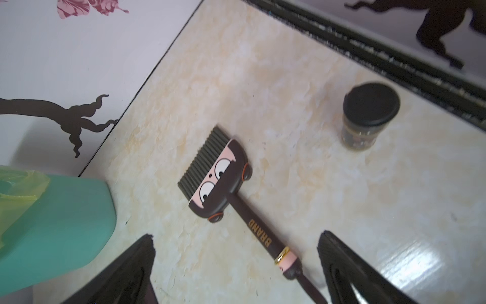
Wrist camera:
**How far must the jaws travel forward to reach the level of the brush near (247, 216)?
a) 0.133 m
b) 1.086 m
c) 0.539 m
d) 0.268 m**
a

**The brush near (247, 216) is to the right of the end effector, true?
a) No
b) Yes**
b

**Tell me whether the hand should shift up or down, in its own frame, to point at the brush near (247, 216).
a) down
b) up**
a

